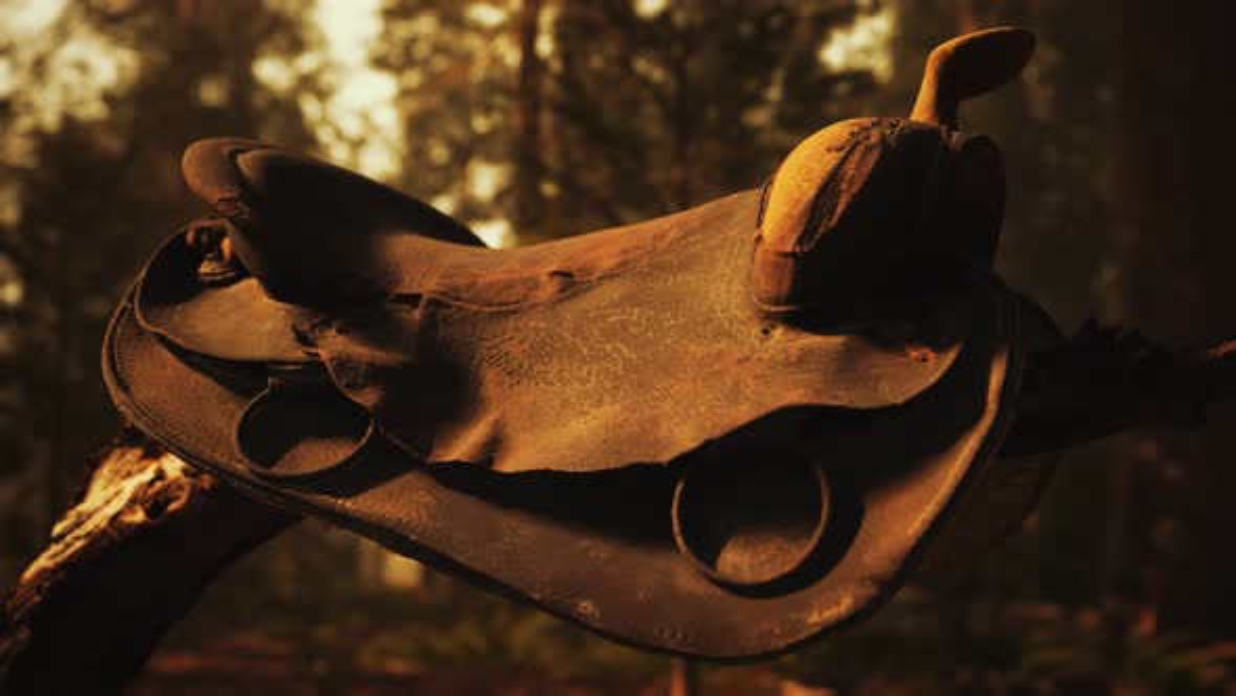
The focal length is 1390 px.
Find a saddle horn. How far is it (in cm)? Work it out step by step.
Position in the image: (872, 181)
Edge pixels: (757, 302), (1017, 30)
Span in pixels = √((1017 − 757)² + (302 − 30)²) = 376 px
Real span ≈ 21.6 cm
Depth = focal length × real span ÷ span in pixels = 1390 × 21.6 ÷ 376 = 79.9 cm
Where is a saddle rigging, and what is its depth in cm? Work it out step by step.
Position in the image: (608, 376)
Edge pixels: (112, 376), (1017, 370)
Span in pixels = √((1017 − 112)² + (376 − 370)²) = 905 px
Real span ≈ 53.7 cm
Depth = focal length × real span ÷ span in pixels = 1390 × 53.7 ÷ 905 = 82.5 cm
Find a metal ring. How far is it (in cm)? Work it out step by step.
Position in the image: (751, 518)
Edge pixels: (673, 529), (828, 506)
Span in pixels = √((828 − 673)² + (529 − 506)²) = 157 px
Real span ≈ 8.8 cm
Depth = focal length × real span ÷ span in pixels = 1390 × 8.8 ÷ 157 = 77.9 cm
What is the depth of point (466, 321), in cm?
91.4
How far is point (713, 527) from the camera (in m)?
0.784
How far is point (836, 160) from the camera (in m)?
0.806
